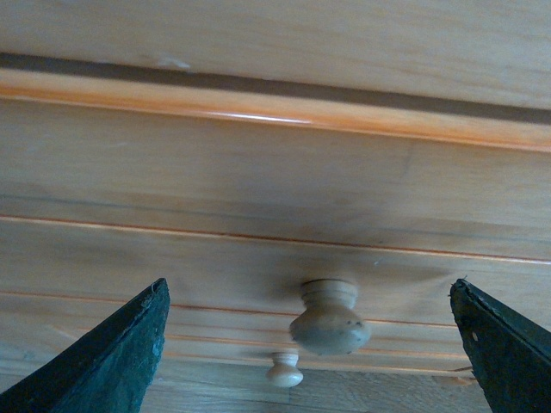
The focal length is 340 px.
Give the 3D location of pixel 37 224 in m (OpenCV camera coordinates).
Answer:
(-0.059, 0.004, 0.084)

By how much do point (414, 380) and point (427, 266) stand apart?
1.271 ft

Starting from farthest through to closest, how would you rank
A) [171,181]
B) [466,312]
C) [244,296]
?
[244,296] > [466,312] > [171,181]

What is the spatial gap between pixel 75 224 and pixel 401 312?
113 mm

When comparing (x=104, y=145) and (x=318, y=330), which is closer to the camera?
(x=104, y=145)

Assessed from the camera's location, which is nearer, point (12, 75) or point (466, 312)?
point (12, 75)

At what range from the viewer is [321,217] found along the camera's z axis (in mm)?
75

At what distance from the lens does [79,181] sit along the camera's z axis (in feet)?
0.222

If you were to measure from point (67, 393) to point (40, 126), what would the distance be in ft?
0.154

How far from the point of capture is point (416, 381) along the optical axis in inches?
16.15

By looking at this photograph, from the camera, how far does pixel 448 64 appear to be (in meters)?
0.048

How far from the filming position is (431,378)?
411 millimetres

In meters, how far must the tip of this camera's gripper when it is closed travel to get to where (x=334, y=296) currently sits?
0.011

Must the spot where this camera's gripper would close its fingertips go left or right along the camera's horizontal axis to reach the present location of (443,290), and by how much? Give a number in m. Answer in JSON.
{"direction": "right", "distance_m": 0.046}

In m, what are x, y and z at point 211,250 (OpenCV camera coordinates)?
(-0.017, 0.011, 0.092)

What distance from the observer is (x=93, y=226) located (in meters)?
0.085

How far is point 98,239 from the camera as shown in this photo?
0.297ft

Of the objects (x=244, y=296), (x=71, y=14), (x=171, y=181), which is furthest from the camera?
(x=244, y=296)

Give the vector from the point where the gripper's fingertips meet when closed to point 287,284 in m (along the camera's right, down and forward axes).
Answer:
(-0.004, 0.001, 0.010)

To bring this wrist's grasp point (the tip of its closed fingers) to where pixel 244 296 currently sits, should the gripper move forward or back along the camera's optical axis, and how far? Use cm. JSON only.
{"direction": "forward", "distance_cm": 2.2}

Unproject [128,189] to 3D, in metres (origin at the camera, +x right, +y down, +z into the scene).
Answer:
(-0.030, -0.004, 0.070)

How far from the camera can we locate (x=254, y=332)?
0.173 metres

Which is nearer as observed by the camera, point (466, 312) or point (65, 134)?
point (65, 134)

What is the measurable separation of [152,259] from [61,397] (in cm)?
4.4

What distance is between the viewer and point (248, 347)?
0.688 ft

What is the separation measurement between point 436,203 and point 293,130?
0.034 meters

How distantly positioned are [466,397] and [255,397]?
252 mm
